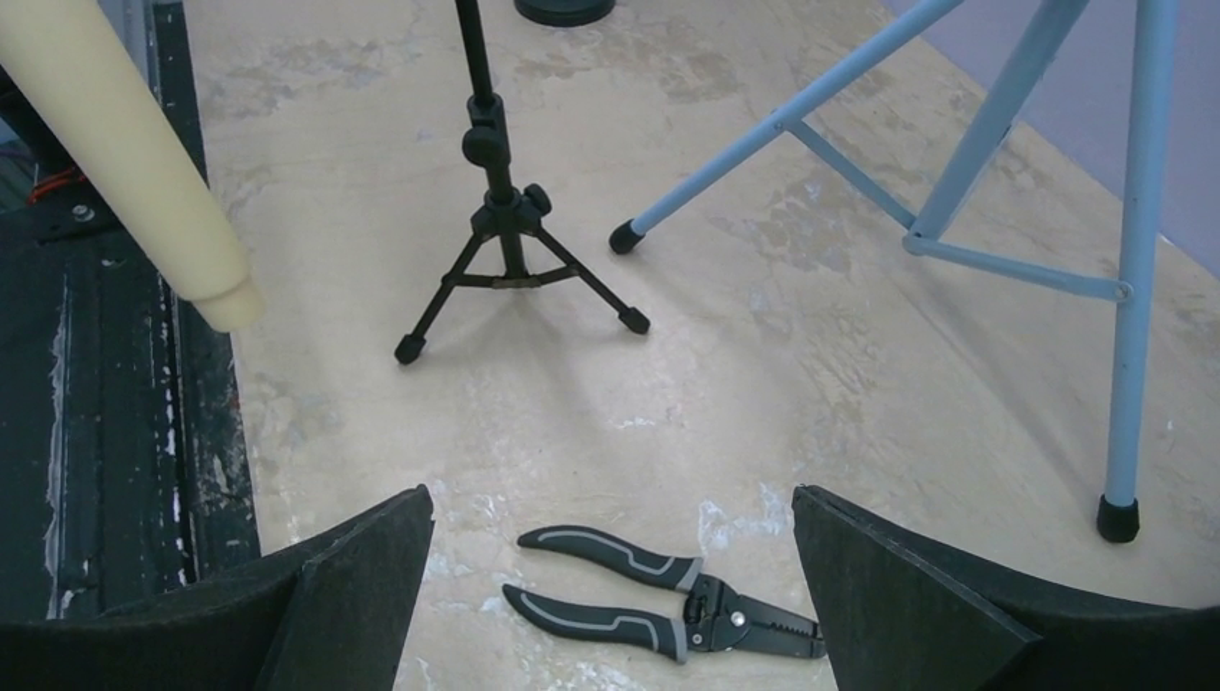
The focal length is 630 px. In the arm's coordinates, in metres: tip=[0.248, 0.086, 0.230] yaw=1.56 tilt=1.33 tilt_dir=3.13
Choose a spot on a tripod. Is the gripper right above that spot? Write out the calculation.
Tripod: pixel (505, 219)
Spot straight below the gripper: (605, 653)
Error right in the image ≈ -0.061 m
Error up in the image ≈ 0.229 m
Image right, in the arm's axes = (cos(yaw), sin(yaw)) = (cos(1.56), sin(1.56)) = (0.011, 1.000)
Image up, in the arm's axes = (-sin(yaw), cos(yaw)) = (-1.000, 0.011)
Move = error right × image right + error up × image up = -0.061 × (0.011, 1.000) + 0.229 × (-1.000, 0.011) = (-0.230, -0.058) m
Target = tip + move = (0.248, 0.086) + (-0.230, -0.058) = (0.018, 0.028) m
Length of the move = √((-0.230)² + (-0.058)²) = 0.237 m
Lined up (within 0.02 m)? 0.237 ≥ 0.02, so no
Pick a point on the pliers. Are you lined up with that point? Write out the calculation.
Pliers: pixel (725, 622)
Spot straight below the gripper: (605, 653)
Error right in the image ≈ 0.064 m
Error up in the image ≈ 0.013 m
Image right, in the arm's axes = (cos(yaw), sin(yaw)) = (cos(1.56), sin(1.56)) = (0.011, 1.000)
Image up, in the arm's axes = (-sin(yaw), cos(yaw)) = (-1.000, 0.011)
Move = error right × image right + error up × image up = 0.064 × (0.011, 1.000) + 0.013 × (-1.000, 0.011) = (-0.012, 0.064) m
Target = tip + move = (0.248, 0.086) + (-0.012, 0.064) = (0.236, 0.150) m
Length of the move = √((-0.012)² + 0.064²) = 0.065 m
Lined up (within 0.02 m)? 0.065 ≥ 0.02, so no
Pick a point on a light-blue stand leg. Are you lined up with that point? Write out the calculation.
Light-blue stand leg: pixel (1124, 385)
Spot straight below the gripper: (605, 653)
Error right in the image ≈ 0.275 m
Error up in the image ≈ 0.113 m
Image right, in the arm's axes = (cos(yaw), sin(yaw)) = (cos(1.56), sin(1.56)) = (0.011, 1.000)
Image up, in the arm's axes = (-sin(yaw), cos(yaw)) = (-1.000, 0.011)
Move = error right × image right + error up × image up = 0.275 × (0.011, 1.000) + 0.113 × (-1.000, 0.011) = (-0.110, 0.276) m
Target = tip + move = (0.248, 0.086) + (-0.110, 0.276) = (0.138, 0.362) m
Length of the move = √((-0.110)² + 0.276²) = 0.297 m
Lined up (within 0.02 m)? 0.297 ≥ 0.02, so no
